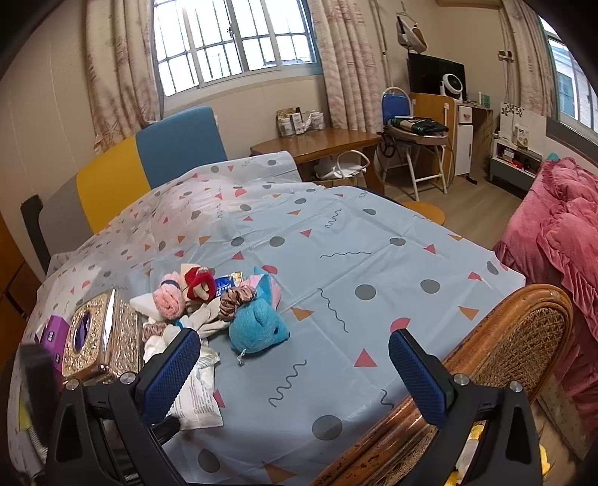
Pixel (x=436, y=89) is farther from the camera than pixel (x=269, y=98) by 17 centimeters.
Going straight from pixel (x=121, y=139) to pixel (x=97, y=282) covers 82 centimeters.
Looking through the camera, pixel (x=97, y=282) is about 50 centimeters away.
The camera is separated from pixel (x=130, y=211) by 80 centimeters.
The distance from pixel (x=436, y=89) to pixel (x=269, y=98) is 150 centimeters.
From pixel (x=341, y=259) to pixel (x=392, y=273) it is 9 centimeters.
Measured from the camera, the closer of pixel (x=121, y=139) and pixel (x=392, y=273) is pixel (x=392, y=273).
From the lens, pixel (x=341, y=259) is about 39 centimeters away.
